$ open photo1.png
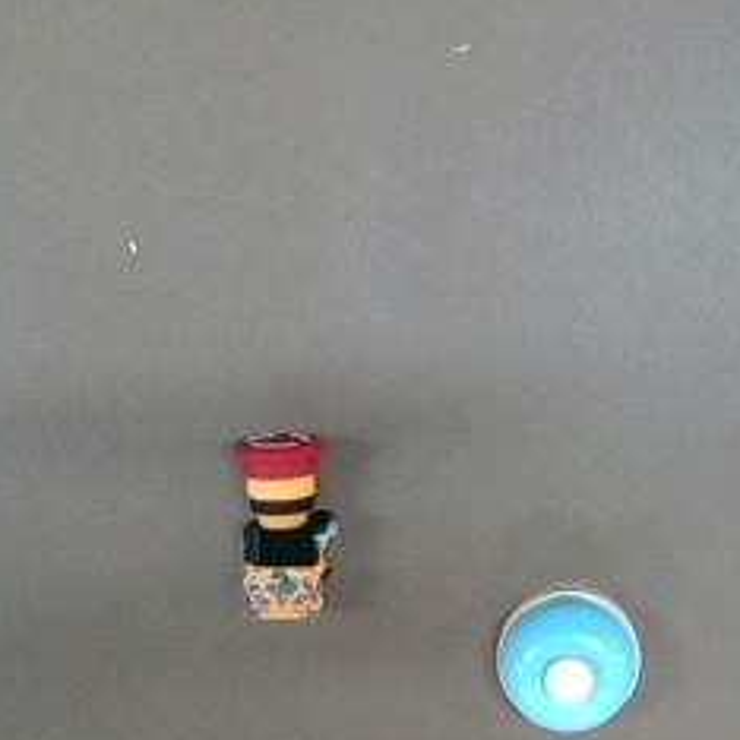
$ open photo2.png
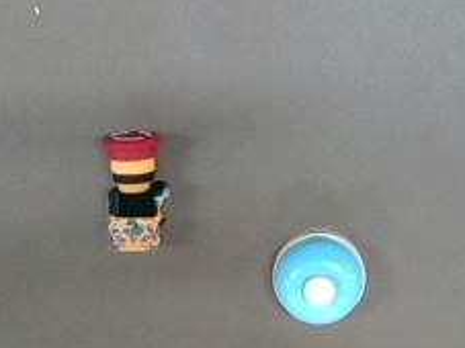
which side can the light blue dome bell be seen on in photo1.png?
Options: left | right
right
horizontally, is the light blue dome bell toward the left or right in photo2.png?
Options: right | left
right
